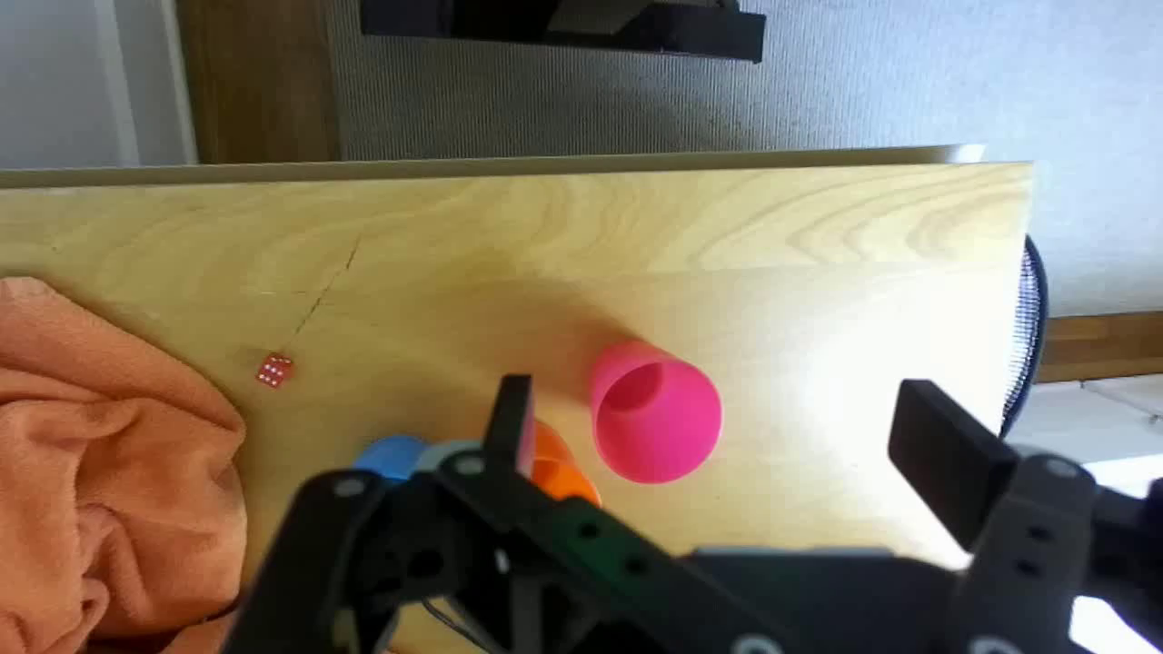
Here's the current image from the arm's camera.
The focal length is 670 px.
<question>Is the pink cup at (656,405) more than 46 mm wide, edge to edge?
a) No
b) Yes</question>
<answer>b)</answer>
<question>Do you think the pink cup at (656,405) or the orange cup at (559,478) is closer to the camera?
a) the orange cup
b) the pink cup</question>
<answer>a)</answer>
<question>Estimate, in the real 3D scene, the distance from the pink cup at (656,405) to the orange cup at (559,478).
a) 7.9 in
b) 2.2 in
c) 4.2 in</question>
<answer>c)</answer>
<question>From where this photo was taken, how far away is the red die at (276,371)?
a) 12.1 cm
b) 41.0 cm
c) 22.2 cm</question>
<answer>b)</answer>
